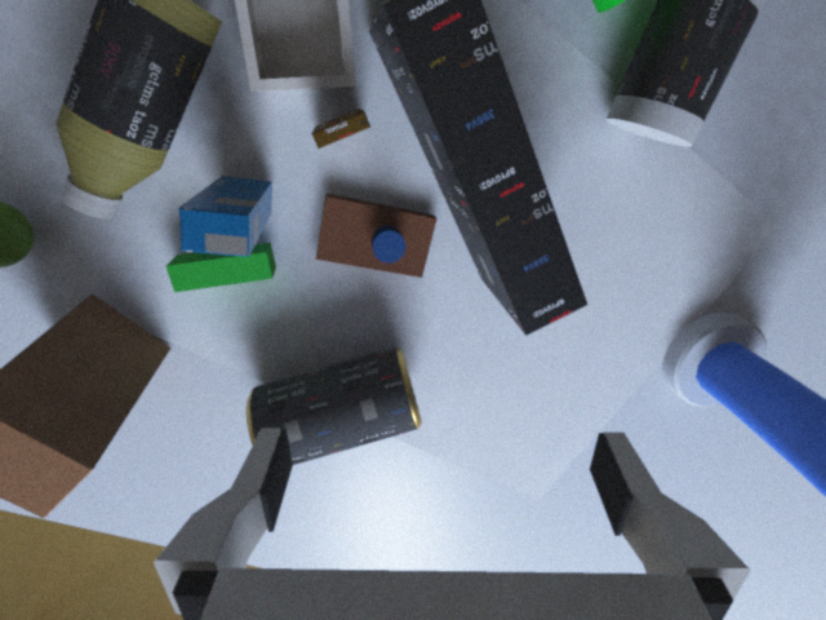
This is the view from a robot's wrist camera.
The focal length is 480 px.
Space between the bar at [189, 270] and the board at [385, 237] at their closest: 1.2 in
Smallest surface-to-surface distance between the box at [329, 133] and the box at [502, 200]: 1.0 in
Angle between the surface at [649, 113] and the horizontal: 40°
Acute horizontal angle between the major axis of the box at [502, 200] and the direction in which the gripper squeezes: 64°
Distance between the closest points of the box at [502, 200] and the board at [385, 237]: 0.5 in
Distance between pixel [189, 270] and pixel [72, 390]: 3.9 in
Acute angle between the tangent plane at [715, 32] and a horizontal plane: 10°
